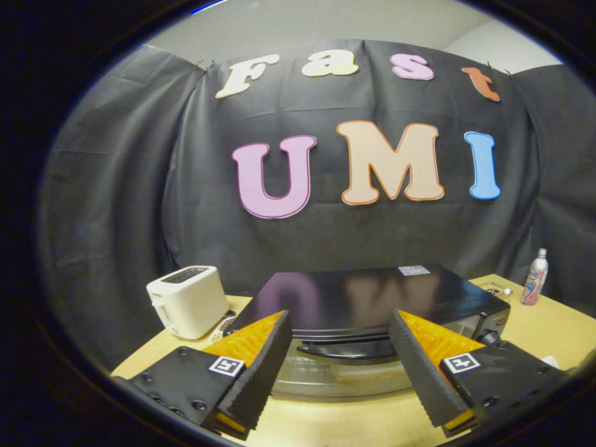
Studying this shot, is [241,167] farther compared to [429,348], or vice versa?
[241,167]

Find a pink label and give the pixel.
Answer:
(535, 277)

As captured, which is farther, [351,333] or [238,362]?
[351,333]

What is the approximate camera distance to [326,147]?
637mm

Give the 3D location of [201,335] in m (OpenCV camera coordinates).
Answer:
(-0.253, 0.295, 0.390)

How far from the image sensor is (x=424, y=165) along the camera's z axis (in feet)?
1.913

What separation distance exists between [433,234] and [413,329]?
645 millimetres

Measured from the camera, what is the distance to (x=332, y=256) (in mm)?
671

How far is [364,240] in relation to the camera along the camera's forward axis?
646 mm

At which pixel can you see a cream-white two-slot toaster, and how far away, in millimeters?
[188,301], 386 millimeters

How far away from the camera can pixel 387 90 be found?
57.5 centimetres

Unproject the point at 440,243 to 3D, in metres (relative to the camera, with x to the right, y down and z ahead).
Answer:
(0.496, 0.077, 0.599)

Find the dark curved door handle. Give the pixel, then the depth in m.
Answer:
[347,349], 0.147 m

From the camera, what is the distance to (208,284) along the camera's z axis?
0.480 metres

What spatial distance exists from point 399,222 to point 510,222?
546 mm

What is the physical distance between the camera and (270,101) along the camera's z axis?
658 mm

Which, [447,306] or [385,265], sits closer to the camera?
[447,306]

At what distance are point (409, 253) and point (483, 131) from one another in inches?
27.09

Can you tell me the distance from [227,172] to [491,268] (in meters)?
1.144

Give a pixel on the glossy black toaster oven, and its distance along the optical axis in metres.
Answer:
(366,300), 0.234 metres

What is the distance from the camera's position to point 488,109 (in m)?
0.478
